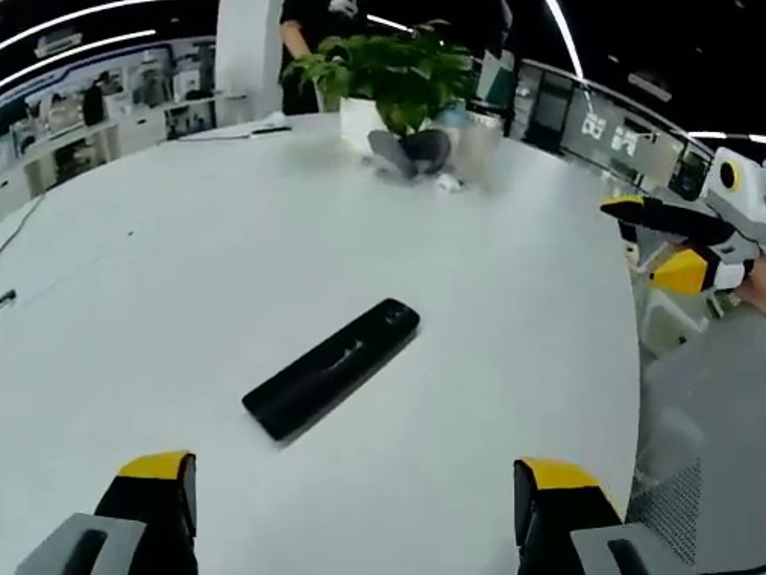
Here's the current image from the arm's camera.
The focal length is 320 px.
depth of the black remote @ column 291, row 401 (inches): 8
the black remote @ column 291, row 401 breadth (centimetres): 4
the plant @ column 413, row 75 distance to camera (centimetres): 47
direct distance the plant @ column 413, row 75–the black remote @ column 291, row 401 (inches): 22
